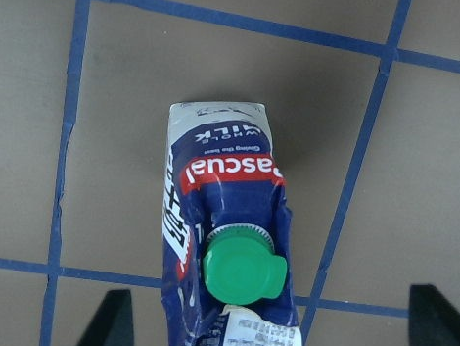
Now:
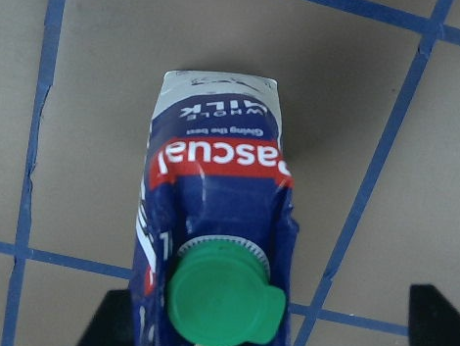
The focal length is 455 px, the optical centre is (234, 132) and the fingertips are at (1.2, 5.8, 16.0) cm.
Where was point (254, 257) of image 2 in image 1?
[262, 237]
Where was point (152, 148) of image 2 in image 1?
[176, 167]
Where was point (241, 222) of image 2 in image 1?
[250, 213]
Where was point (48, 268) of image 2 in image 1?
[77, 282]
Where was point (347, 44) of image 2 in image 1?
[320, 70]
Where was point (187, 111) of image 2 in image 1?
[200, 137]
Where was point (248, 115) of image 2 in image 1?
[247, 136]
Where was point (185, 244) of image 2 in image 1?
[211, 232]
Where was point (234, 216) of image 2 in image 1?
[245, 209]
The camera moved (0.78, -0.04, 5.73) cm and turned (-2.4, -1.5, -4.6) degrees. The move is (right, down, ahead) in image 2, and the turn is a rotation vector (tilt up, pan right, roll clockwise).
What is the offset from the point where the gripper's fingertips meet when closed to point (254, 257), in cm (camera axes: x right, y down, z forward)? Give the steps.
In image 1: (262, 237)
Lens distortion: small
Without the rotation = (262, 237) rotated by (2.4, 1.5, 4.6) degrees = (266, 220)
Disparity in y = 220 - 257 = -37 px
Pixels from centre = 220 - 132 = 88 px
Depth = (focal length * move down - pixels from centre * move ahead) / disparity = (455 * (-0.04) - 88 * 5.73) / (-37) = (-18.2 - 504.24) / (-37) = -522.44 / (-37) = 14.1 cm
Right of the camera = (x - centre x) * depth / focal length = (254 - 234) * 14.1 / 455 = 0.6 cm
Down from the camera = (y - centre y) * depth / focal length = (257 - 132) * 14.1 / 455 = 3.9 cm
Offset = (right, down, depth) - fingertips = (0.6, 3.9, 14.1) - (1.2, 5.8, 16.0) = (-0.6, -1.9, -1.9) cm
Would the fingertips close on that exact spot? no
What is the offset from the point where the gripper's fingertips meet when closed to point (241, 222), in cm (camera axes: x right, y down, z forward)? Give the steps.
In image 1: (250, 213)
Lens distortion: small
Without the rotation = (250, 213) rotated by (2.4, 1.5, 4.6) degrees = (256, 195)
Disparity in y = 195 - 222 = -27 px
Pixels from centre = 195 - 132 = 63 px
Depth = (focal length * move down - pixels from centre * move ahead) / disparity = (455 * (-0.04) - 63 * 5.73) / (-27) = (-18.2 - 360.99) / (-27) = -379.19 / (-27) = 14.0 cm
Right of the camera = (x - centre x) * depth / focal length = (241 - 234) * 14.0 / 455 = 0.2 cm
Down from the camera = (y - centre y) * depth / focal length = (222 - 132) * 14.0 / 455 = 2.8 cm
Offset = (right, down, depth) - fingertips = (0.2, 2.8, 14.0) - (1.2, 5.8, 16.0) = (-1.0, -3.0, -2.0) cm
Would the fingertips close on that exact spot? no
